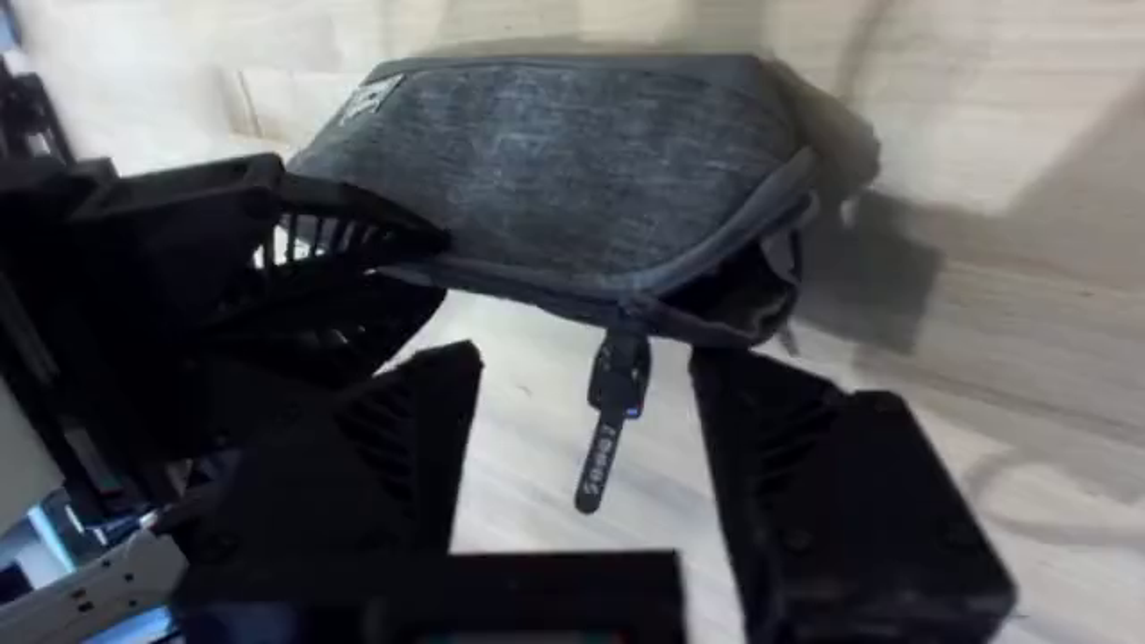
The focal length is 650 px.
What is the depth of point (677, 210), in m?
0.183
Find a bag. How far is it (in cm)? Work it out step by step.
Position in the image: (605, 170)
Edge pixels: (480, 292), (754, 59)
Apparent size = sqrt((754 - 480)^2 + (292 - 59)^2) = 360 px
True size: about 11.1 cm
Distance = focal length * true size / apparent size = 650 * 11.1 / 360 = 20.0 cm
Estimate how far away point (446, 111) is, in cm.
24.4
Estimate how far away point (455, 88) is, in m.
0.246
